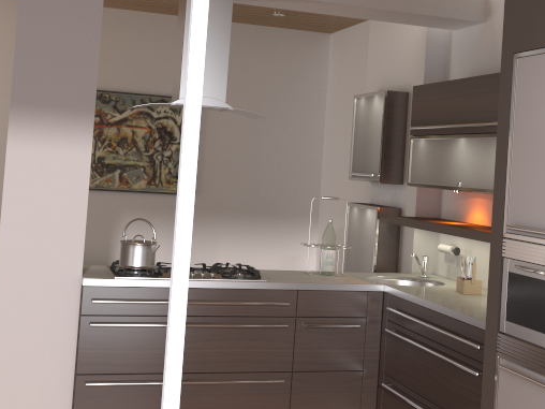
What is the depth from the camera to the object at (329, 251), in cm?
551.8
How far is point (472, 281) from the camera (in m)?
5.057
